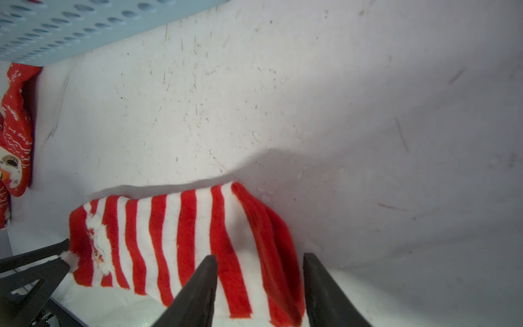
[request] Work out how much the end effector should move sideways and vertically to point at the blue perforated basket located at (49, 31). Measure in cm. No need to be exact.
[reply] 15 centimeters left, then 11 centimeters up
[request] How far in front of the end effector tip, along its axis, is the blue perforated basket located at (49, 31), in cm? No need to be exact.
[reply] About 9 centimeters
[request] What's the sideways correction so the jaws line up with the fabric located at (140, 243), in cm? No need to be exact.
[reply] 10 centimeters left
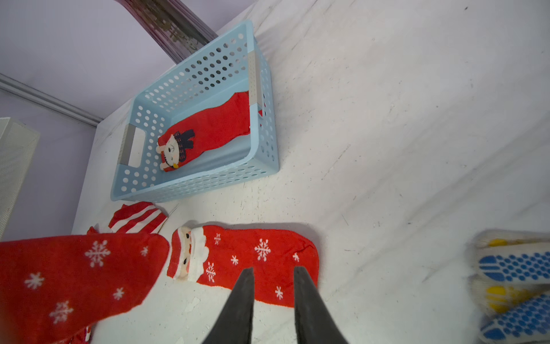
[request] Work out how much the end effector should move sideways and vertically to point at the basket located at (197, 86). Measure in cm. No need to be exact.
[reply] 15 centimeters left, then 5 centimeters up
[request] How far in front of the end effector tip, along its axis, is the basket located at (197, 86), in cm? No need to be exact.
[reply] About 35 centimeters
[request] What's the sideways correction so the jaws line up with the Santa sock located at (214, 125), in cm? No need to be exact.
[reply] 11 centimeters left
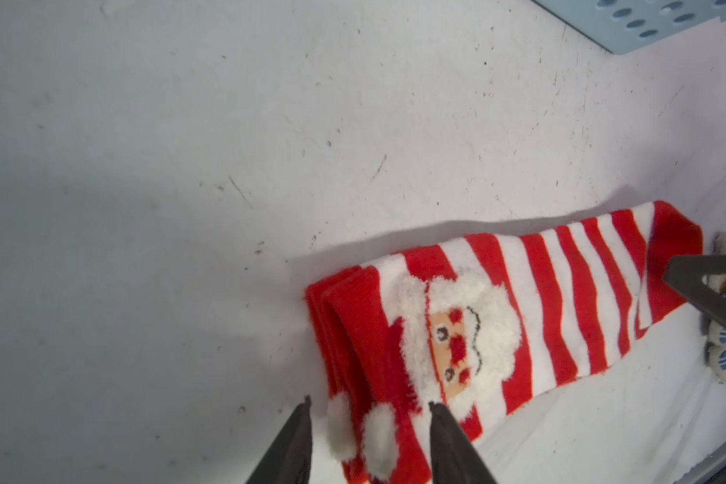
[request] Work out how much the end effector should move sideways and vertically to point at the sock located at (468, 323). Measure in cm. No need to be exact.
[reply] 4 centimeters right, then 1 centimeter up
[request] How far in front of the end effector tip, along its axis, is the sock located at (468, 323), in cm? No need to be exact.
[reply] About 4 centimeters
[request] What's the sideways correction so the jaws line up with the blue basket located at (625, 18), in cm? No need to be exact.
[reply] 14 centimeters right
